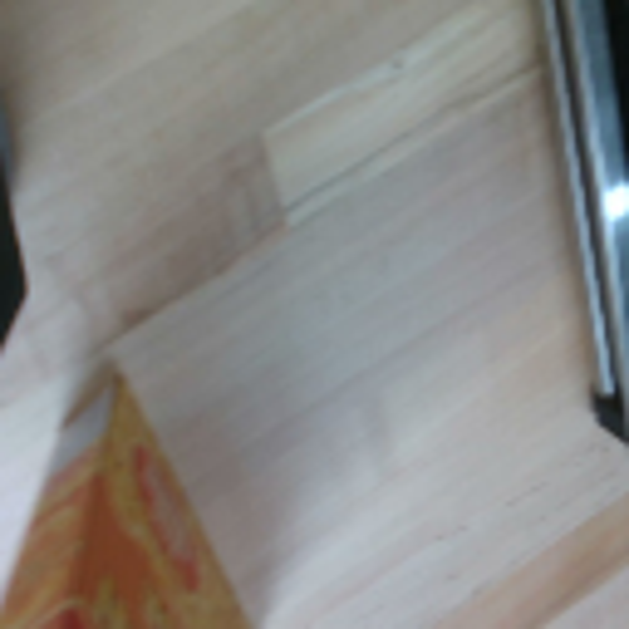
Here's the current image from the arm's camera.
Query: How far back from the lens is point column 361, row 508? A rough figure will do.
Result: ~32 cm.
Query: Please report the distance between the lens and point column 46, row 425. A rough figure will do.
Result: ~28 cm.
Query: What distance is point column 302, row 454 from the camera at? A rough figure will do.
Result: ~31 cm.
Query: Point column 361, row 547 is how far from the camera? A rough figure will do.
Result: ~32 cm.
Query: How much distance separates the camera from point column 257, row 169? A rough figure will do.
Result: ~28 cm.
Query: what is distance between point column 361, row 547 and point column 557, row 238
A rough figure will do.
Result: ~16 cm.
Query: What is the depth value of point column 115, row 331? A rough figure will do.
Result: ~28 cm.
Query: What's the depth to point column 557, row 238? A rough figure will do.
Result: ~31 cm.
